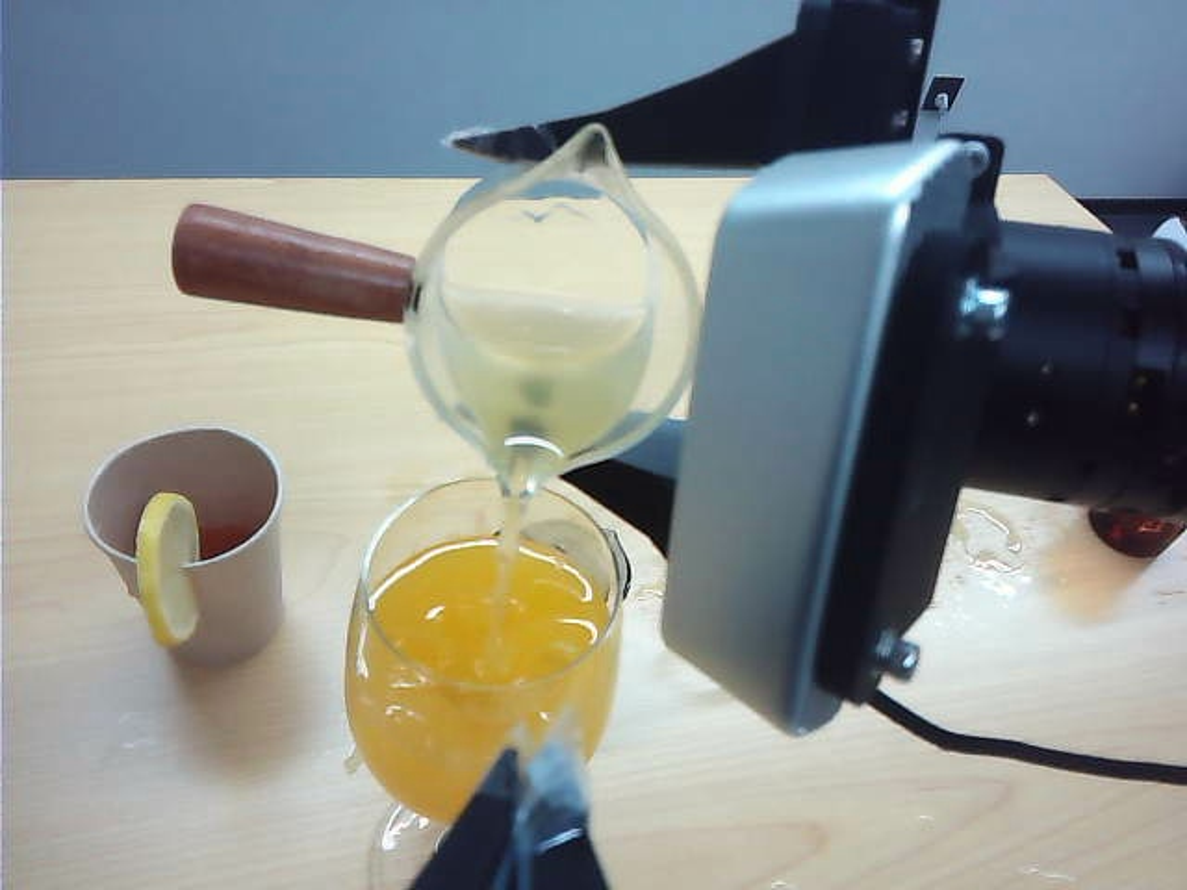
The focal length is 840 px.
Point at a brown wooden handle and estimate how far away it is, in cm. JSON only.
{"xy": [288, 266], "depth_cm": 16.8}
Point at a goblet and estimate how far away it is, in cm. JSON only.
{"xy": [486, 670], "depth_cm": 21.9}
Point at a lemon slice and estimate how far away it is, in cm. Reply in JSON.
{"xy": [169, 572], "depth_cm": 30.6}
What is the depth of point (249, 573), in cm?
34.6
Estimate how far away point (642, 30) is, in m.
1.72
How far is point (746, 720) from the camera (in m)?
0.41
